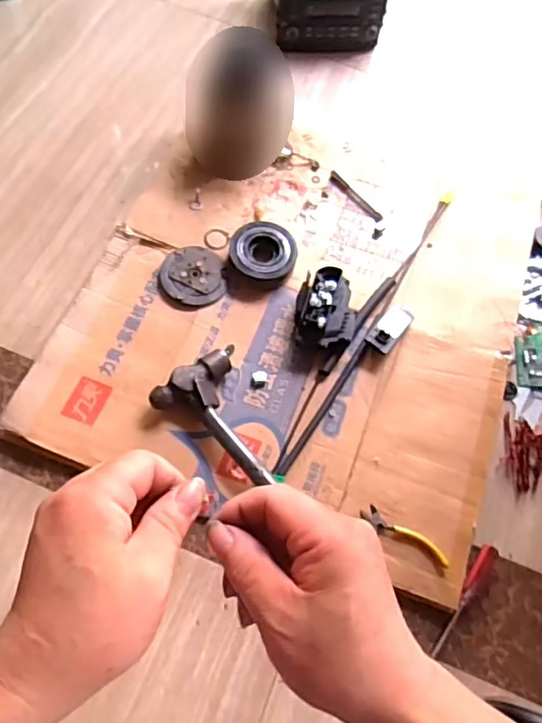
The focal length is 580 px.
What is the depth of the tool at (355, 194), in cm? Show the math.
Edges: (330, 173), (381, 221)
Actual span across the view ≈ 11.9 cm
Span in the image = √((381 − 330)² + (221 − 173)²) = 70 px
Distance = focal length × actual span / span in the image = 580 × 11.9 / 70 = 98.6 cm
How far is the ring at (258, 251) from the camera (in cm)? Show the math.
Edges: (227, 255), (297, 255)
Actual span across the view ≈ 10.9 cm
Span in the image = 297 − 227 = 70 px
Distance = focal length × actual span / span in the image = 580 × 10.9 / 70 = 90.3 cm
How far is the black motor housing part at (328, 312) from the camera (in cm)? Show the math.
Edges: (325, 266), (325, 349)
Actual span across the view ≈ 12.1 cm
Span in the image = 349 − 266 = 83 px
Distance = focal length × actual span / span in the image = 580 × 12.1 / 83 = 84.6 cm
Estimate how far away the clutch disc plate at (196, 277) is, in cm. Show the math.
Edges: (157, 279), (225, 279)
Actual span across the view ≈ 10.5 cm
Span in the image = 225 − 157 = 68 px
Distance = focal length × actual span / span in the image = 580 × 10.5 / 68 = 89.6 cm
